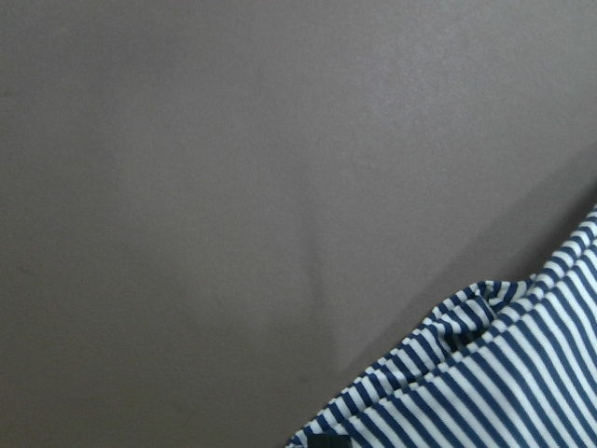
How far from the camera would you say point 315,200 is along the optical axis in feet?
0.582

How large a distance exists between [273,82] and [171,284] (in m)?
0.092

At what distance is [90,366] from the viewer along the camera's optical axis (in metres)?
0.156

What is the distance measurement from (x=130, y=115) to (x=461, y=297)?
0.152 meters

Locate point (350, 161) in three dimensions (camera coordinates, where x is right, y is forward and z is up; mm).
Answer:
(21, 182, 27)

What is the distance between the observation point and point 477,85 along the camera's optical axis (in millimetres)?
196

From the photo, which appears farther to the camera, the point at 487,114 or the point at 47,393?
the point at 487,114

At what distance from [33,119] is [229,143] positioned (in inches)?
2.91

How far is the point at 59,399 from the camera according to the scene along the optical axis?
153 millimetres

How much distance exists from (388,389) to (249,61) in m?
0.143

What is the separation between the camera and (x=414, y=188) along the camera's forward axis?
0.606ft

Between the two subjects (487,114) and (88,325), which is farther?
(487,114)

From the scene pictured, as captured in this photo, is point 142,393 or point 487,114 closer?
point 142,393

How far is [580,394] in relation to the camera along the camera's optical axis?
0.164 meters

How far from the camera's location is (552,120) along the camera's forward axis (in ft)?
0.655

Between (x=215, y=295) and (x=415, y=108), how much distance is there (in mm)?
116

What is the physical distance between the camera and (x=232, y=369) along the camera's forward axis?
0.538 feet

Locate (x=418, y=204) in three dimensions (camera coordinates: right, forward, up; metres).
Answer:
(0.051, 0.184, 0.009)

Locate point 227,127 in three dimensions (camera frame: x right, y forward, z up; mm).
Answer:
(-29, 175, 40)

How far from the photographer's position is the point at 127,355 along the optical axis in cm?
15.8

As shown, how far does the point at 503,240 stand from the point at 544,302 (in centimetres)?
3.6
